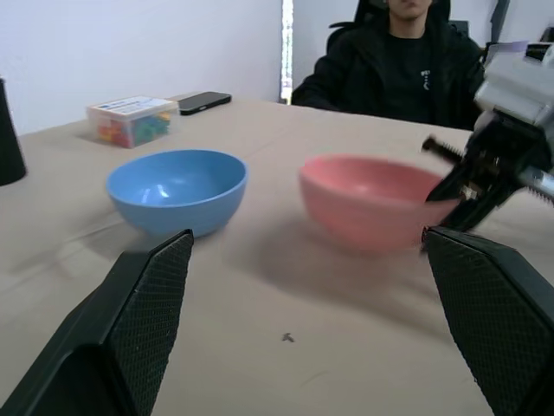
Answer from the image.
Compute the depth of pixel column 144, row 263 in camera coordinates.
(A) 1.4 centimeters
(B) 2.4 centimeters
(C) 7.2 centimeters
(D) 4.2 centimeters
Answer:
C
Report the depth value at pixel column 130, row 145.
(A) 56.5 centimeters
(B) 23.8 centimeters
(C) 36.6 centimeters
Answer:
A
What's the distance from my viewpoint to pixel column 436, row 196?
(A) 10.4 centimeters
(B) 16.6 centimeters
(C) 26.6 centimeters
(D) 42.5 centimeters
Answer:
C
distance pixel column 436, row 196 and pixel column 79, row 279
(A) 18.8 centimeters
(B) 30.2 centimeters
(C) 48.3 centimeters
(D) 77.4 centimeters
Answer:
B
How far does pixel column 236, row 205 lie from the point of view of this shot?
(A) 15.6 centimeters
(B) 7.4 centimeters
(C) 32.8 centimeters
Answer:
C
